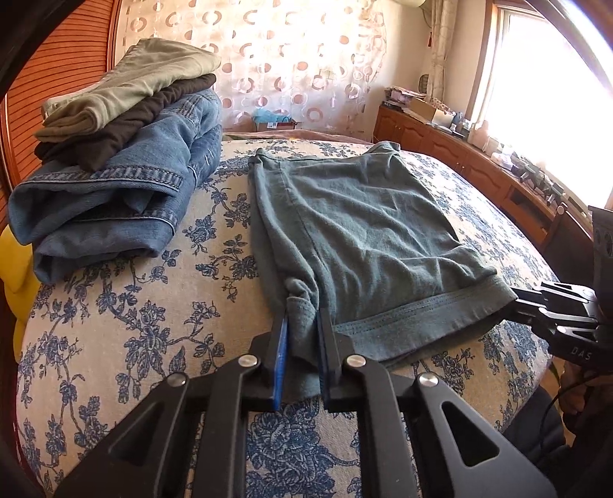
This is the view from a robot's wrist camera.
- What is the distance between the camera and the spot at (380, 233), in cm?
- Looks like 19.9 cm.
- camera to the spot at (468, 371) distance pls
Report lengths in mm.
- Close to 122 mm.
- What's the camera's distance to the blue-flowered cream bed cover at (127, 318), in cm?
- The depth is 11.9 cm.
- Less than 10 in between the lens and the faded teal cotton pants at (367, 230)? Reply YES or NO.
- YES.
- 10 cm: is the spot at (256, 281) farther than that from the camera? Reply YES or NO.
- YES.
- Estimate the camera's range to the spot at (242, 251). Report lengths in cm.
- Around 17.9 cm.
